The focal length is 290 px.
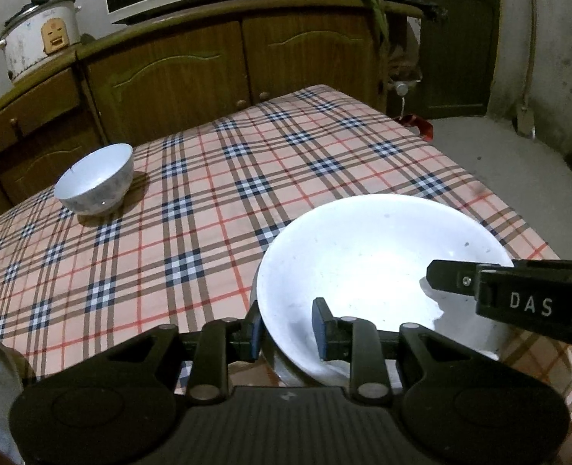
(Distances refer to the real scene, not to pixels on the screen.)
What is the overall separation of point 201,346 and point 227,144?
0.41 meters

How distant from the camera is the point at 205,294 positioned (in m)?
0.25

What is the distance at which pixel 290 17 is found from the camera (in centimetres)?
54.1

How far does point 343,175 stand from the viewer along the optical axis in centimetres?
36.2

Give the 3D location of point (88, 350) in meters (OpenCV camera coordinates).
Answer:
(-0.189, 0.111, 0.207)

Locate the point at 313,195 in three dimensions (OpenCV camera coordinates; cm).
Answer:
(3.3, -4.4, 34.0)

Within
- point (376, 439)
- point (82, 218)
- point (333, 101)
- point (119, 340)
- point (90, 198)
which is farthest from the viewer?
point (333, 101)

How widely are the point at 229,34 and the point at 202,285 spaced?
0.58 metres

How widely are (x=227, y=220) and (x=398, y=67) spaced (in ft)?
2.98

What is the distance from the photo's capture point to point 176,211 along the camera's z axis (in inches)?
13.36

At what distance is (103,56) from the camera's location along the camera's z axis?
458mm

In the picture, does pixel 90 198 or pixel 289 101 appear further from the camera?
pixel 289 101

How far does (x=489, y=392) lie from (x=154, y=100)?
2.402 feet

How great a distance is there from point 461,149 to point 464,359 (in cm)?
162.9

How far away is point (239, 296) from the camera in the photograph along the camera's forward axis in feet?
0.80

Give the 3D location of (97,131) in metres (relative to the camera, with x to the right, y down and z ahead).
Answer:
(-0.473, -0.257, 0.572)

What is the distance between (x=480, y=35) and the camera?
1217mm

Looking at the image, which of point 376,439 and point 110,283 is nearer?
point 376,439

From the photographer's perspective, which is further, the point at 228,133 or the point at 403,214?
the point at 228,133

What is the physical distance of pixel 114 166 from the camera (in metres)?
0.37

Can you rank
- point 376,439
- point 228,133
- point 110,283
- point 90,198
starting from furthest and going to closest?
point 228,133
point 90,198
point 110,283
point 376,439

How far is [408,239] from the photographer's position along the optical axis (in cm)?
19.6

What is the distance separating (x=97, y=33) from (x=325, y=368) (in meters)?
1.26
